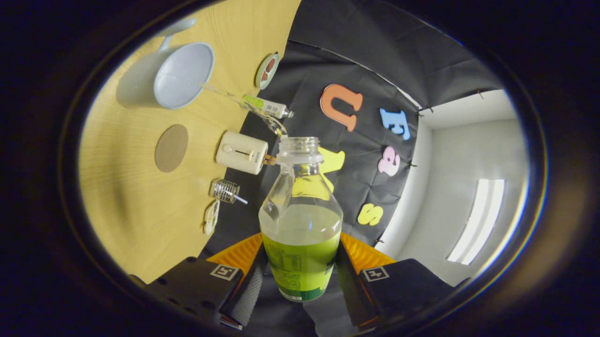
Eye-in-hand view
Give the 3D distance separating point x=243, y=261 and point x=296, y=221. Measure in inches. 2.1 in.
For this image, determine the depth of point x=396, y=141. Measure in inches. 41.3 in.
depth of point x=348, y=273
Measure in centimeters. 7.7 cm.
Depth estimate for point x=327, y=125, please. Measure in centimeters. 84.7 cm.
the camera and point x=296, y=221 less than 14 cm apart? Yes.
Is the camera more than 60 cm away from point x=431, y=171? Yes.
